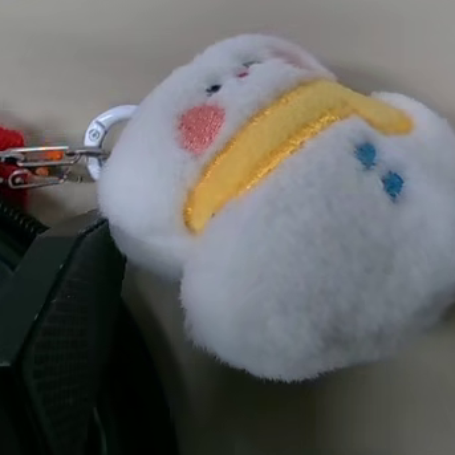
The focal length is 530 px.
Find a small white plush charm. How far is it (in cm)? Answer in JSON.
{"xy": [291, 207], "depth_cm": 7.8}
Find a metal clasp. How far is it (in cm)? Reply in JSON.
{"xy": [19, 163], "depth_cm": 11.6}
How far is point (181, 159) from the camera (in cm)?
8.8
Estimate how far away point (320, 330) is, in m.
0.075
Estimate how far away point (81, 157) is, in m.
0.119
